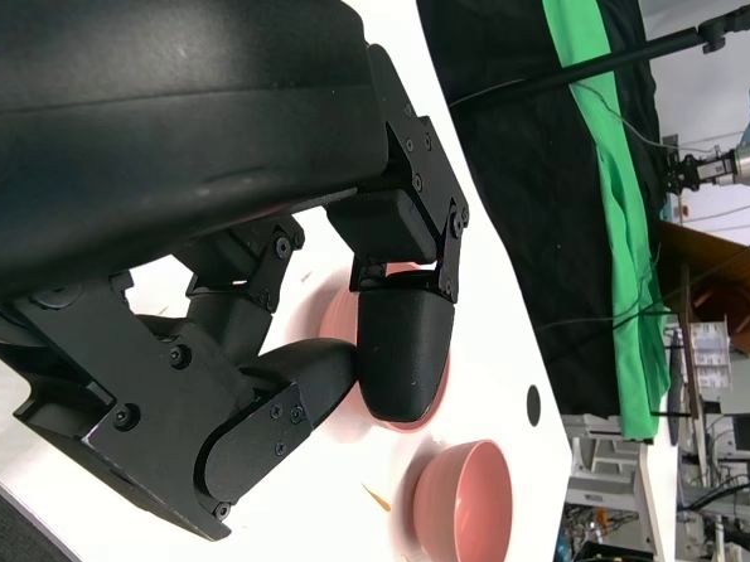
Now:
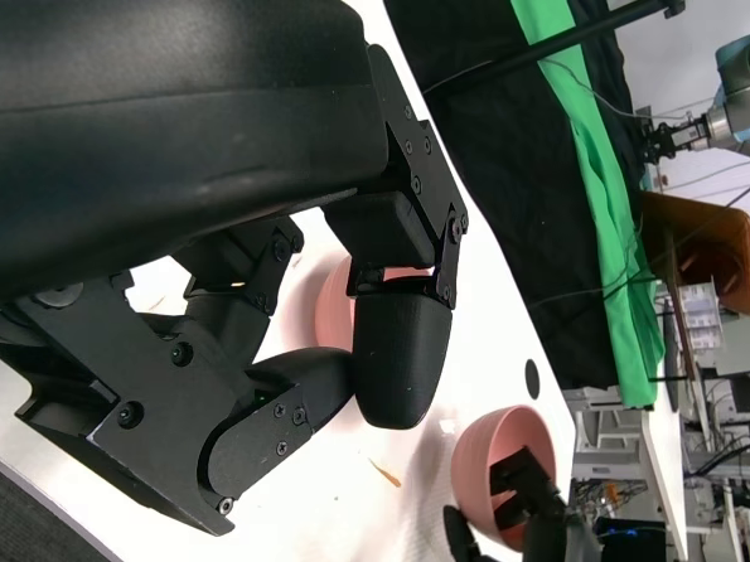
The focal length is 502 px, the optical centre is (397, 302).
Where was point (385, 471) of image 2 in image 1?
[375, 495]
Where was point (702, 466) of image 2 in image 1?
[696, 501]
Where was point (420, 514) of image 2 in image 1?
[408, 541]
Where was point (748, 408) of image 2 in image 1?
[748, 447]
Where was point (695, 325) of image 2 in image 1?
[703, 363]
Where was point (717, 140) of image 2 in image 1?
[743, 177]
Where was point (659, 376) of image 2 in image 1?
[662, 410]
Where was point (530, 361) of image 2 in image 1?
[532, 386]
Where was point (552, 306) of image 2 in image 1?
[560, 331]
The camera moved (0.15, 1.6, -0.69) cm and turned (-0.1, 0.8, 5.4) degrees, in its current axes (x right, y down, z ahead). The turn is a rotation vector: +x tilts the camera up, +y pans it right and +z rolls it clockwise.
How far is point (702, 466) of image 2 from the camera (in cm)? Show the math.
In image 1: (696, 501)
Lens distortion: small
With the camera's turn undone = (696, 501) rotated by (0.1, -0.8, -5.4) degrees = (704, 470)
Disparity in y = 470 - 466 = 4 px, too small to triangulate
Depth by eye ≈ 261.1 cm
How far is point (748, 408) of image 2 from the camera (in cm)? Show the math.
In image 1: (748, 447)
Lens distortion: small
With the camera's turn undone = (748, 447) rotated by (0.1, -0.8, -5.4) degrees = (749, 412)
Disparity in y = 412 - 408 = 4 px, too small to triangulate
Depth by eye ≈ 242.5 cm
